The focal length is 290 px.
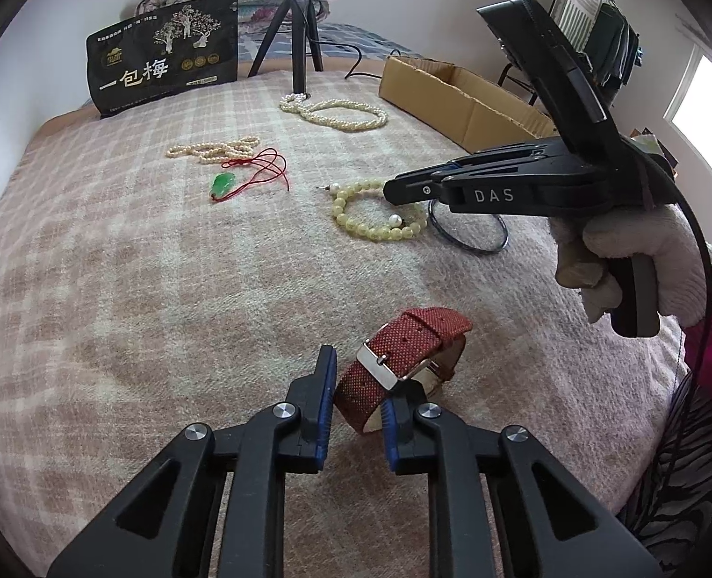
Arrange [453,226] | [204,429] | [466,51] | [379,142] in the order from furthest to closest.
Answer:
[466,51]
[379,142]
[453,226]
[204,429]

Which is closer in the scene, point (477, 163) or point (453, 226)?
point (477, 163)

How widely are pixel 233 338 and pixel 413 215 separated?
5.73 inches

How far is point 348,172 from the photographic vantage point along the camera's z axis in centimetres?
21.7

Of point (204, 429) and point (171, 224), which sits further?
point (171, 224)

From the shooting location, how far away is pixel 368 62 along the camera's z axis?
439 millimetres

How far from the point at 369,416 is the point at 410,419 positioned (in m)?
0.02

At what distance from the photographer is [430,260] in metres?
0.18

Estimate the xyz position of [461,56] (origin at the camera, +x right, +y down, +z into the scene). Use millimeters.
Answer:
(731, -1588, 1398)

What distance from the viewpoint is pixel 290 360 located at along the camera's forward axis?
133 millimetres

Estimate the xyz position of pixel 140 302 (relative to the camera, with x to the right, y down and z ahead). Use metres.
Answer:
(-0.122, 0.008, 0.130)

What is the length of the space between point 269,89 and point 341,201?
0.26 meters

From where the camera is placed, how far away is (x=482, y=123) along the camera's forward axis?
9.30 inches

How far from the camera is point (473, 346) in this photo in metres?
0.15

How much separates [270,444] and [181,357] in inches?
3.46

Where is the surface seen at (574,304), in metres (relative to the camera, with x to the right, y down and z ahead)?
(0.178, 0.014, 0.186)

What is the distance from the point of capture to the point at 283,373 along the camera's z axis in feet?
0.42

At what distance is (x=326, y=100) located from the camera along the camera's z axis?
29.6 centimetres

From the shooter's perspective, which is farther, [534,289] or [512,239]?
[512,239]

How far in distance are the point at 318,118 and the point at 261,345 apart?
0.775ft

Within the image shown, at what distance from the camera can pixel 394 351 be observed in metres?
0.09

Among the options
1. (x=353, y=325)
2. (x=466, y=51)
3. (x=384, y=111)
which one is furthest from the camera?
(x=466, y=51)

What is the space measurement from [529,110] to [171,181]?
18.01 inches
